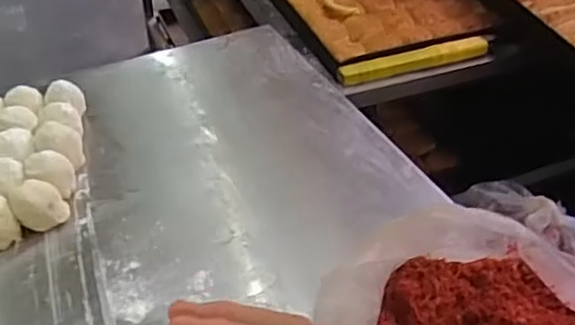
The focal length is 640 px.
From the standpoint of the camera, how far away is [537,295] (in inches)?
18.75

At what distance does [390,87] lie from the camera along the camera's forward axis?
0.904 m

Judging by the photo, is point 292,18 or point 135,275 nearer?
point 135,275

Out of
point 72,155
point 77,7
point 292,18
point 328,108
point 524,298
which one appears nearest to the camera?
point 524,298

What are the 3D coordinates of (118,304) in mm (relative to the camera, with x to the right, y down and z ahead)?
(-148, 124, 571)

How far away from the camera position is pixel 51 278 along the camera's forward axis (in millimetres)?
591

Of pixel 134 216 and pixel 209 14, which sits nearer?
pixel 134 216

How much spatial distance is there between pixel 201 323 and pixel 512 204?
0.710 metres

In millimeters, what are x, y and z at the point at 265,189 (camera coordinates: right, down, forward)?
(-24, 31, 741)

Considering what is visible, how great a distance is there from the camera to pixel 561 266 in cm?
43.6

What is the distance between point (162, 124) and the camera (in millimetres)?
844

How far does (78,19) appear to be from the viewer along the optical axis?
8.374 feet

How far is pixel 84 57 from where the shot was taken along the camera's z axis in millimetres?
2433

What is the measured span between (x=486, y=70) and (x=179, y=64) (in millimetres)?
472

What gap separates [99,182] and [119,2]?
206.0 centimetres

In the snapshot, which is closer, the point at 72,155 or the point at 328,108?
the point at 72,155

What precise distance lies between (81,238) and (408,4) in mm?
656

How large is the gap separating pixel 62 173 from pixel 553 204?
63.6 cm

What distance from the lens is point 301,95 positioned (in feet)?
2.676

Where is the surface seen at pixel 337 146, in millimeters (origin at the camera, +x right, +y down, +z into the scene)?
(59, -18, 740)

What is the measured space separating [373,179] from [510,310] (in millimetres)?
268

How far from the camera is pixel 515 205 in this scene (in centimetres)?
86.4

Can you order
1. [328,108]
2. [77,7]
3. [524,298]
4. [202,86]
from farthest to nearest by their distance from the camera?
[77,7]
[202,86]
[328,108]
[524,298]
